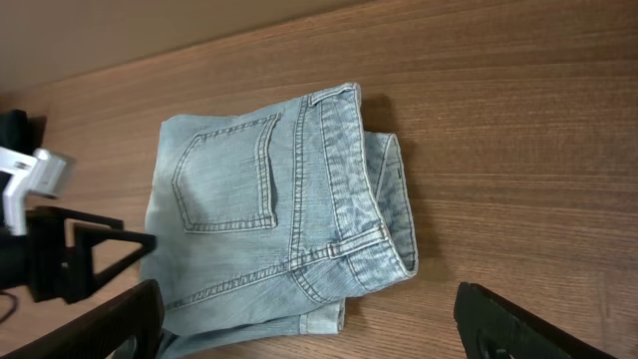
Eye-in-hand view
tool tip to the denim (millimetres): 211
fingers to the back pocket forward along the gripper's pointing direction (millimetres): 238
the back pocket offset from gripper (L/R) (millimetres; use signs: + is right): -101
